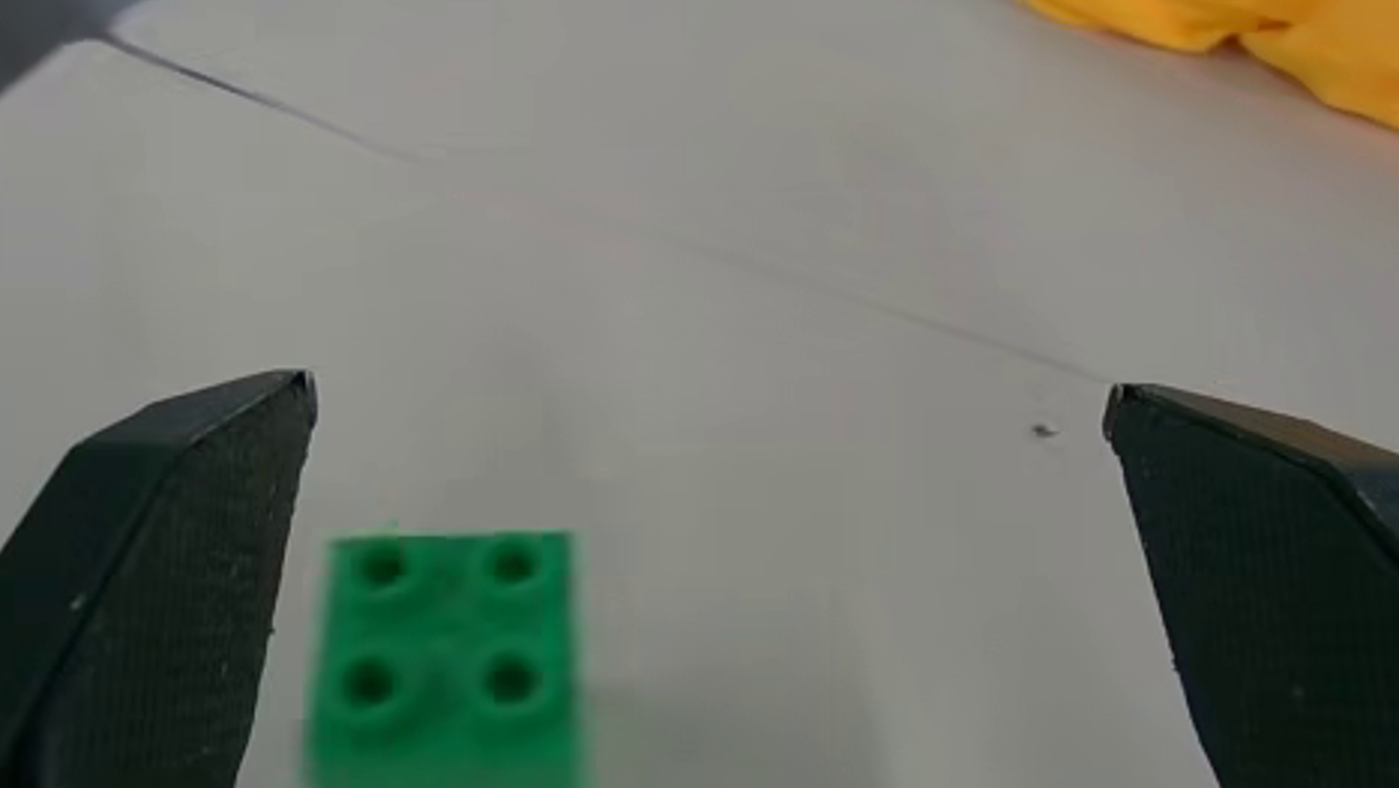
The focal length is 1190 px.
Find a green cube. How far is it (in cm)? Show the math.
Location: (441, 732)
Endpoints: (309, 719), (575, 712)
Apparent size = √((575 - 309)² + (719 - 712)²) = 266 px
Physical size ≈ 2.9 cm
Depth = focal length × physical size / apparent size = 1190 × 2.9 / 266 = 13.0 cm
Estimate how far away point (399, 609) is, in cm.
13.7
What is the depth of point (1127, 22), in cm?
32.4
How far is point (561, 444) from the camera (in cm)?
20.9
